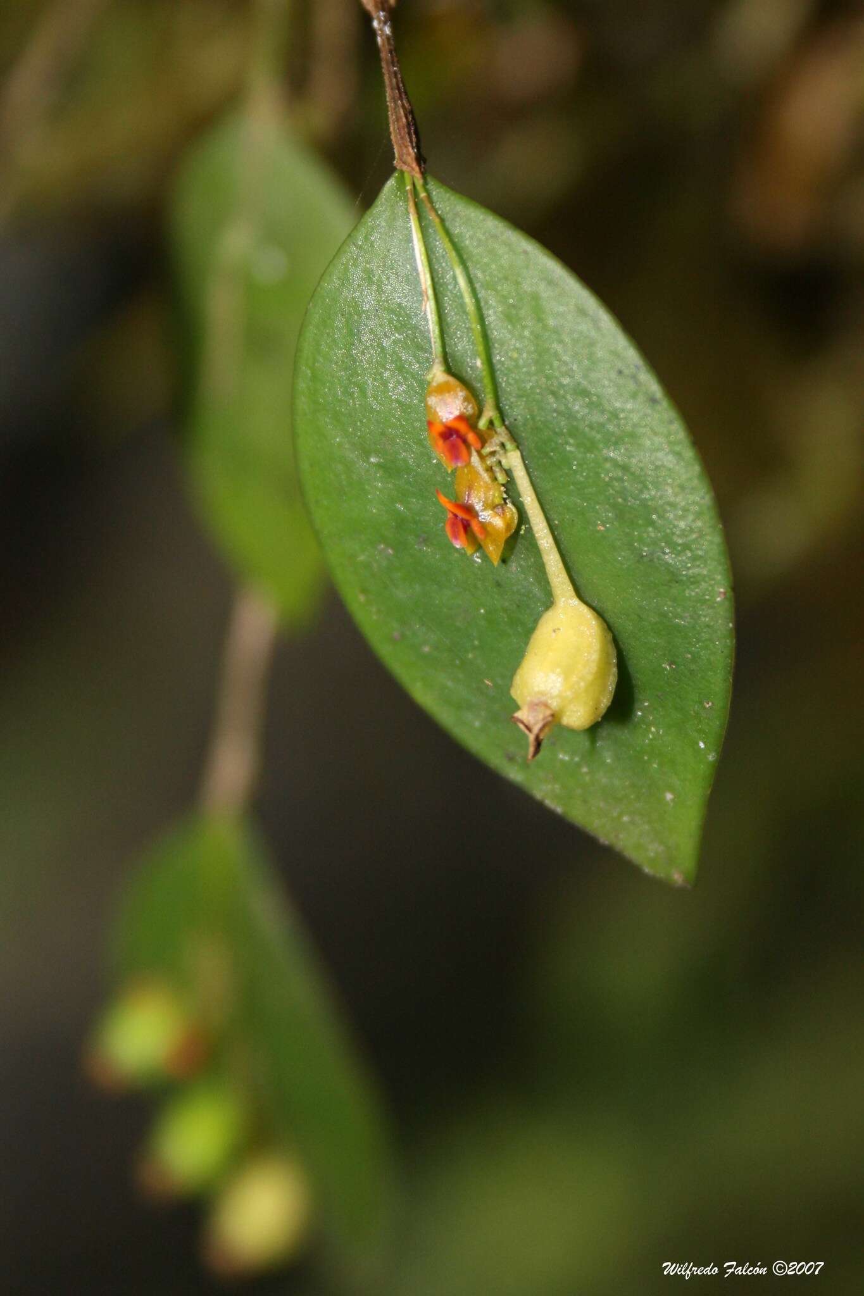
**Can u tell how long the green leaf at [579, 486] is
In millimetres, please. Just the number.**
27

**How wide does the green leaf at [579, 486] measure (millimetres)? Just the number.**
14

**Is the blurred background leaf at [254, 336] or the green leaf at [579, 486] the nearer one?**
green leaf

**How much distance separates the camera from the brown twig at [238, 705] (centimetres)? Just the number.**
11

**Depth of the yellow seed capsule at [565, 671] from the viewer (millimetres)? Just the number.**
65

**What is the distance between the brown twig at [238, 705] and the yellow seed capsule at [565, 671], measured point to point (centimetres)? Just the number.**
5

